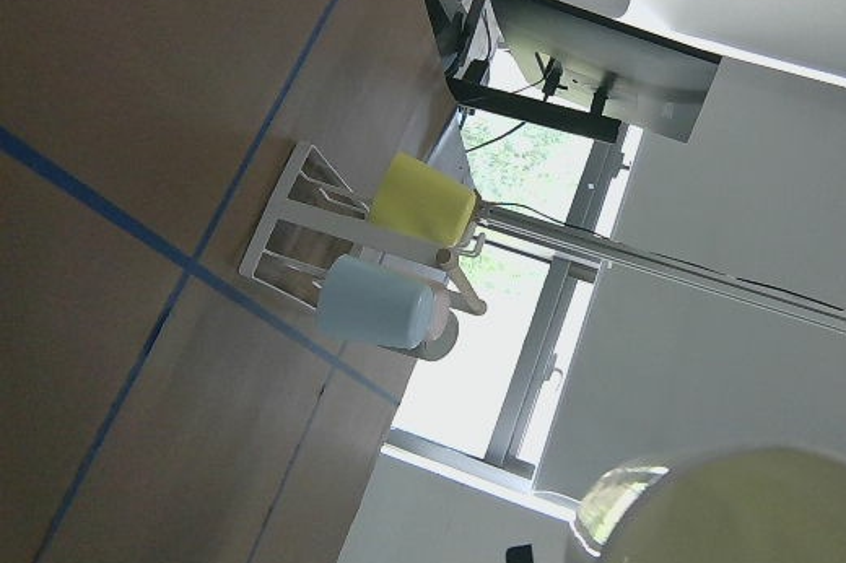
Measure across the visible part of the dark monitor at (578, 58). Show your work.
Physical span ≈ 31.4 cm
Opposite edges: (502, 32), (704, 101)
Span in pixels = sqrt((704 - 502)^2 + (101 - 32)^2) = 213 px
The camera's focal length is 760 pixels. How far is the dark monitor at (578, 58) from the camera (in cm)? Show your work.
Distance from the camera = focal length * physical span / span in pixels = 760 * 31.4 / 213 = 112.0 cm
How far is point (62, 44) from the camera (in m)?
0.41
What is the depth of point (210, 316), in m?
0.64
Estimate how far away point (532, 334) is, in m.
2.72
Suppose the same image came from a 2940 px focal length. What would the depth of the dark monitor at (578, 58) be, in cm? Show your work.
Distance from the camera = focal length * physical span / span in pixels = 2940 * 31.4 / 213 = 433.4 cm
